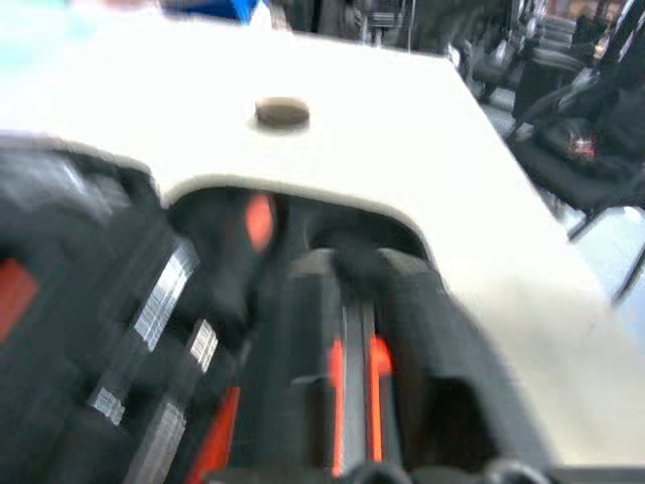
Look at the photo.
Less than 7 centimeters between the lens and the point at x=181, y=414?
no
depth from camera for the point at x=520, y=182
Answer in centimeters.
Somewhere near 38.0 centimeters.
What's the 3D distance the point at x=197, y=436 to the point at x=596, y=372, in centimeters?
Approximately 20.4 centimeters.
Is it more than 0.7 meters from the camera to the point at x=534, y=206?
no
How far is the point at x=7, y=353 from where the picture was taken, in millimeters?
Approximately 127 millimeters.
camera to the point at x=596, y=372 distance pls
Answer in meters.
Looks like 0.209 meters.
